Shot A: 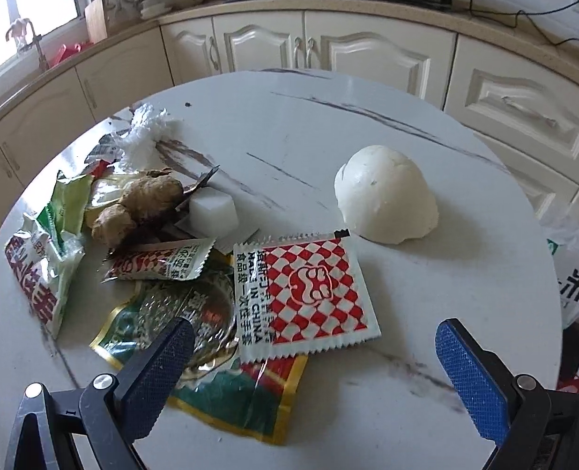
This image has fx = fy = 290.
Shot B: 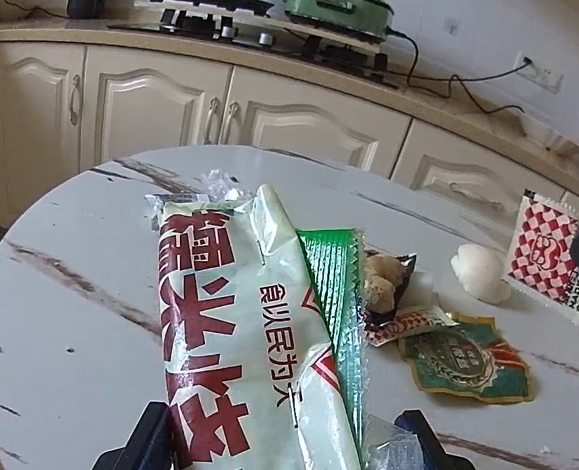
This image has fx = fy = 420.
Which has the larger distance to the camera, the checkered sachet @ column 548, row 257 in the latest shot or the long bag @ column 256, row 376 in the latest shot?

The checkered sachet

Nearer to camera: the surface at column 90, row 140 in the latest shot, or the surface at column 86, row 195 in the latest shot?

The surface at column 86, row 195 in the latest shot

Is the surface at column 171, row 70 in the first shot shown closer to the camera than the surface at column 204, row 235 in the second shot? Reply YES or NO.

NO

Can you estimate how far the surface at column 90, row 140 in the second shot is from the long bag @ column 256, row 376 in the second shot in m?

1.112 metres

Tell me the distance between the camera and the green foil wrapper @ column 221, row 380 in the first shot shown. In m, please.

0.116 metres

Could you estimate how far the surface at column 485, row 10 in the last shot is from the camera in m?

1.162 metres

